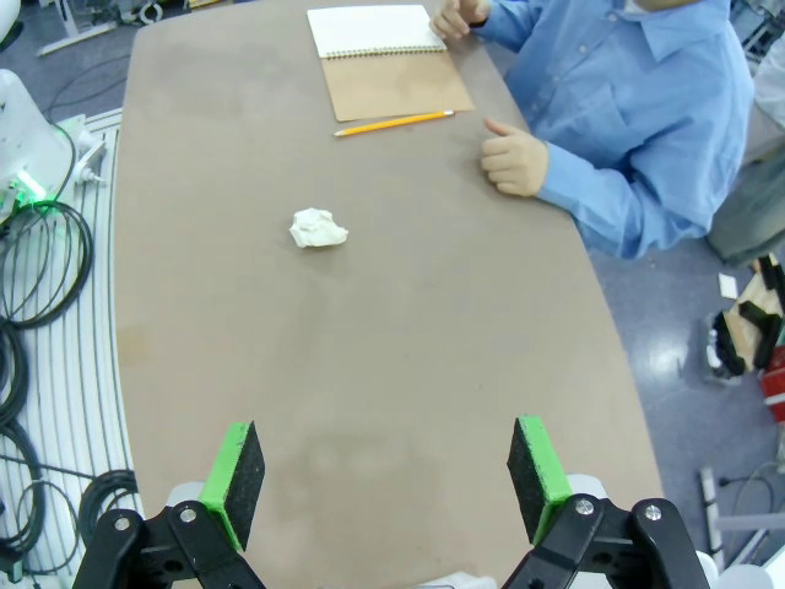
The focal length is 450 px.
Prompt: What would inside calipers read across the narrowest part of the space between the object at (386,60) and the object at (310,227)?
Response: Approximately 15 cm

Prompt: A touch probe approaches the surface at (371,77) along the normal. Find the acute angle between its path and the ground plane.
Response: Approximately 90°

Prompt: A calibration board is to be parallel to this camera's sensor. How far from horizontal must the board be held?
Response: Approximately 22°

